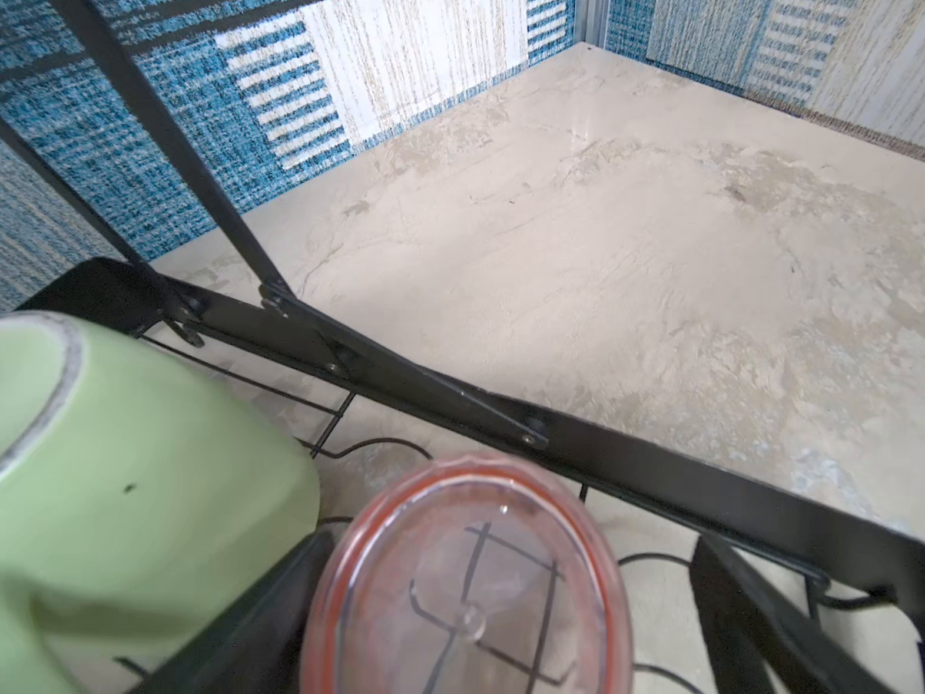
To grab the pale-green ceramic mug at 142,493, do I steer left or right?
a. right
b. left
b. left
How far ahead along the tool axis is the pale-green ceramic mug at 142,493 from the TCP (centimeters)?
0.7 cm.
